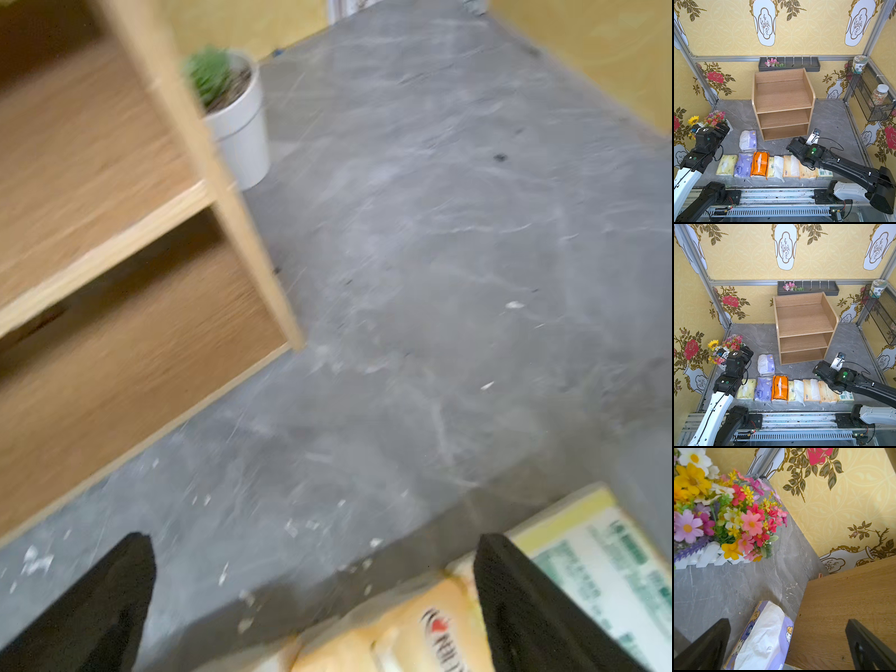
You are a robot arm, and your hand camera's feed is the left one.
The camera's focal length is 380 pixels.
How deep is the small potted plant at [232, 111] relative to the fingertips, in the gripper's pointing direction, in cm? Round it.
31 cm.
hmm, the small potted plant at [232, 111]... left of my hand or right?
Left.
